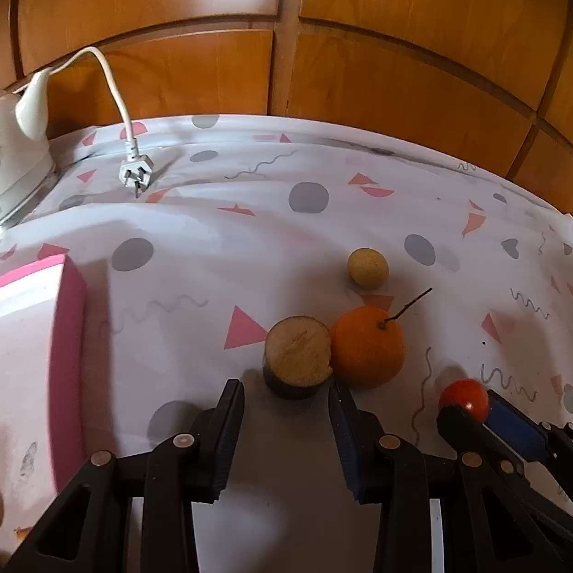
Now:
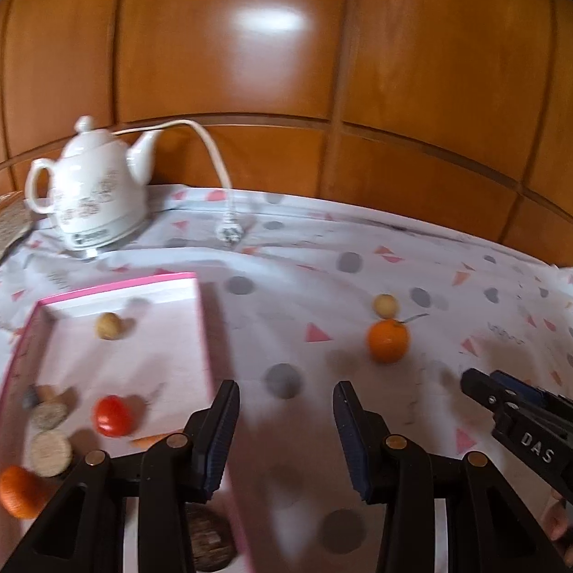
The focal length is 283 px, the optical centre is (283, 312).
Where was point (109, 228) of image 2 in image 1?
[1, 203]
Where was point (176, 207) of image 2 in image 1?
[88, 155]
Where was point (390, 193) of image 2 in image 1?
[369, 107]
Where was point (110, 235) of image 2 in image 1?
[4, 210]
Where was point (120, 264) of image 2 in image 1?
[8, 246]
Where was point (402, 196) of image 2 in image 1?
[387, 112]
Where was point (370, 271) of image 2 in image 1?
[342, 211]
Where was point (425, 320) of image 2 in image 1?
[429, 288]
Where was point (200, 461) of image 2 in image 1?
on the gripper
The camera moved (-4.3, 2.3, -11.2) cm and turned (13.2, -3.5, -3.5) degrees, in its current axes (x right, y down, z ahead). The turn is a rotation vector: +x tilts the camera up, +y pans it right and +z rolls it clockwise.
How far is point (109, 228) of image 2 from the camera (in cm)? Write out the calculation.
In image 1: (1, 203)
Lens distortion: too large to triangulate
Depth ≈ 31.6 cm
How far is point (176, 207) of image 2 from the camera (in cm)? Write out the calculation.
In image 1: (88, 155)
Lens distortion: too large to triangulate
Depth ≈ 41.8 cm
